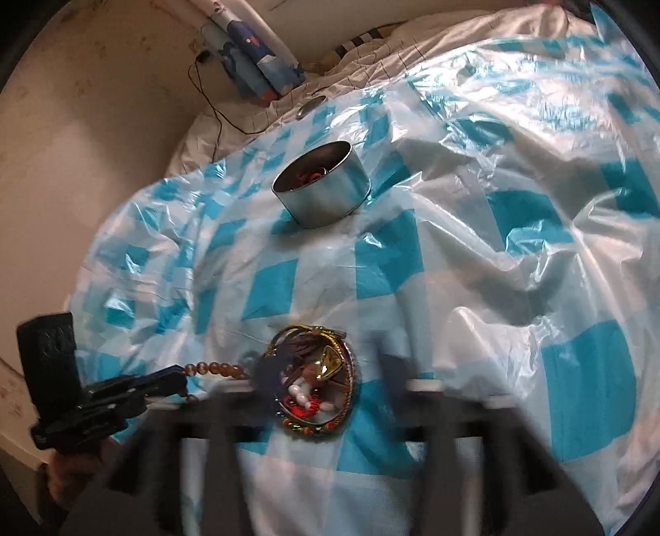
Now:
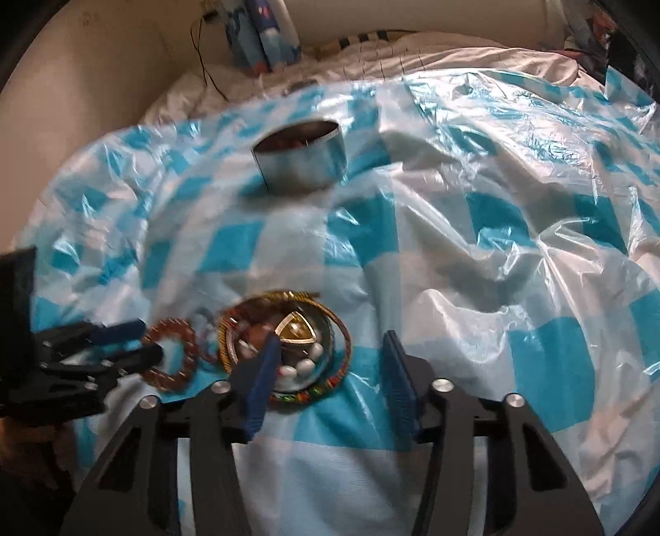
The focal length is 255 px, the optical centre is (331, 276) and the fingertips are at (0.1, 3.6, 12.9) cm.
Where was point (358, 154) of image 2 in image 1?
[378, 170]
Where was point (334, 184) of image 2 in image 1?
[359, 207]
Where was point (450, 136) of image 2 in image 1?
[462, 131]
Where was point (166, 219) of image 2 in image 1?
[208, 267]
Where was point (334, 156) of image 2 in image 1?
[354, 179]
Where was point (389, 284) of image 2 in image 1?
[418, 307]
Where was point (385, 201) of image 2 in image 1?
[407, 219]
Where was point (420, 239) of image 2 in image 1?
[445, 255]
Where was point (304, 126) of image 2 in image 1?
[320, 152]
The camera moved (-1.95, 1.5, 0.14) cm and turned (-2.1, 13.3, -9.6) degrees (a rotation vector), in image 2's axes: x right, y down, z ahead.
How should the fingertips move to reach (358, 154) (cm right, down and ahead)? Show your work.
Match in image 1: (378, 170)
Lens distortion: too large to triangulate
Estimated depth: about 25.4 cm
Right of the camera: about 2.9 cm
Down from the camera: about -13.3 cm
From the fingertips = (right, down, depth) - fingertips = (2.9, -13.3, 25.4) - (0.1, 3.6, 12.9) = (2.8, -16.9, 12.5) cm
Would the fingertips close on that exact spot? no
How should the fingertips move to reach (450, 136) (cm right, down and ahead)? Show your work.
Match in image 1: (462, 131)
Lens distortion: too large to triangulate
Estimated depth: about 20.1 cm
Right of the camera: about 11.7 cm
Down from the camera: about -13.7 cm
From the fingertips = (right, down, depth) - fingertips = (11.7, -13.7, 20.1) - (0.1, 3.6, 12.9) = (11.6, -17.3, 7.2) cm
Would the fingertips close on that exact spot? no
